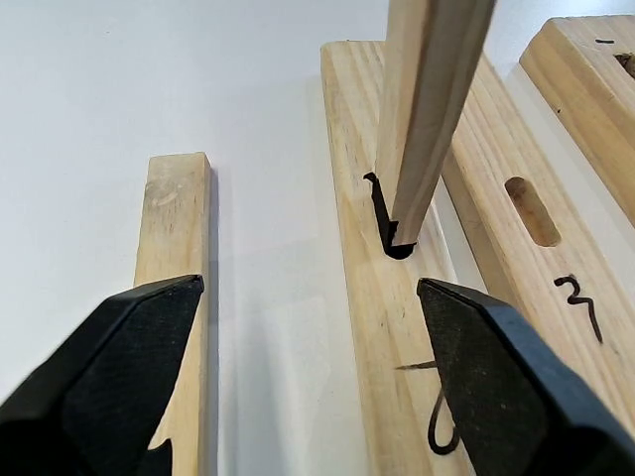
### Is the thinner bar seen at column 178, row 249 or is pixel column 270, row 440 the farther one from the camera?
the thinner bar seen at column 178, row 249

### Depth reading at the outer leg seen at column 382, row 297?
117 mm

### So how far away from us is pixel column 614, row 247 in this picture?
153 mm

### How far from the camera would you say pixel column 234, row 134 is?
177 mm

